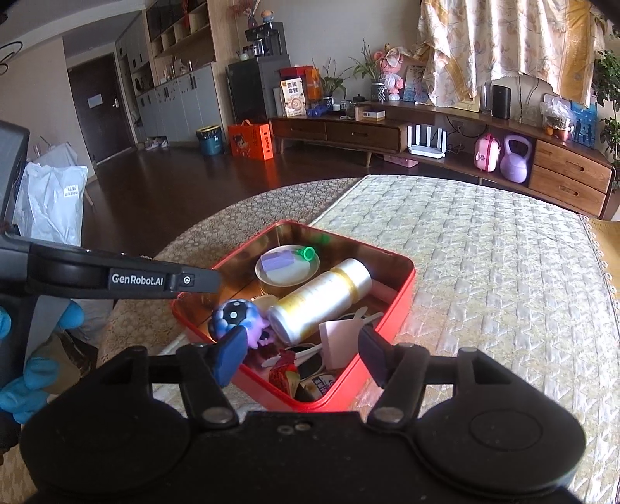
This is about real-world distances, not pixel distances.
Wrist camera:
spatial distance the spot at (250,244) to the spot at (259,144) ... 7 ft
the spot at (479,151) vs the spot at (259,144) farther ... the spot at (259,144)
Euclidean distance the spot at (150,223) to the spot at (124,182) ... 5 ft
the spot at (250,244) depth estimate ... 1 ft
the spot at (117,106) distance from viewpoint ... 12 ft
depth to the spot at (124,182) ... 9 ft
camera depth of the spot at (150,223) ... 6 ft
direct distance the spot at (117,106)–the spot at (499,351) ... 18 ft
